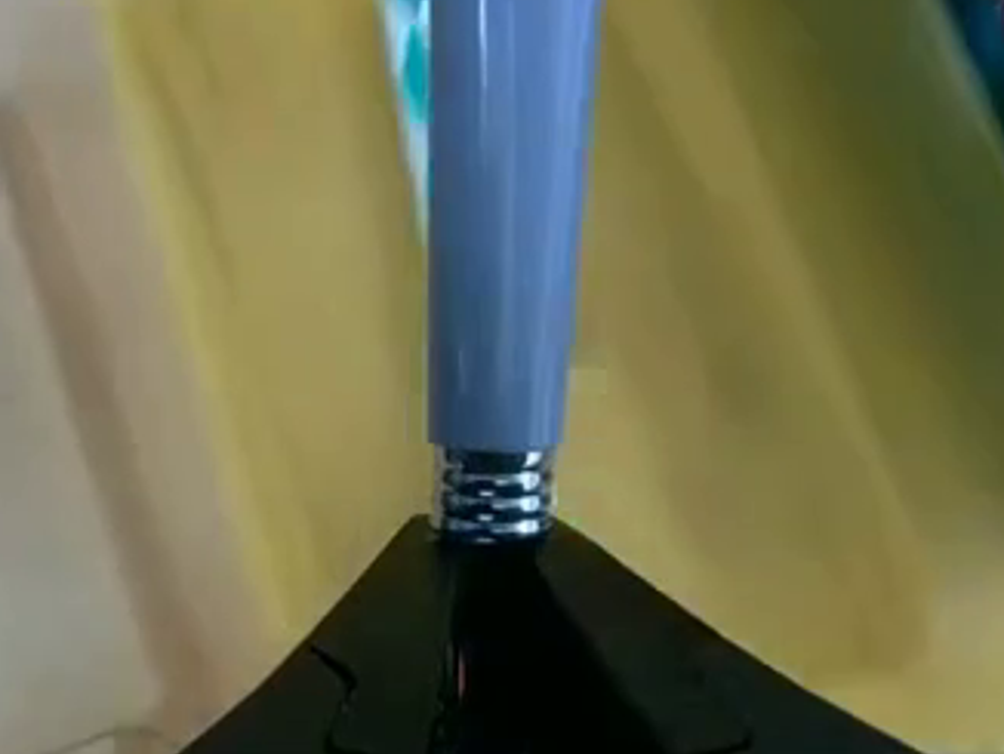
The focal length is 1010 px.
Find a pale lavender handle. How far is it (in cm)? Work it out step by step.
Pixel: (522, 146)
Edge pixels: (433, 151), (587, 152)
Apparent span = √((587 − 433)² + (152 − 151)²) = 154 px
True span ≈ 1.4 cm
Depth = focal length × true span ÷ apparent span = 1010 × 1.4 ÷ 154 = 9.2 cm
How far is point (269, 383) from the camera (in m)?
0.247
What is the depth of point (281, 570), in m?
0.237
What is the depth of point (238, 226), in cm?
25.5
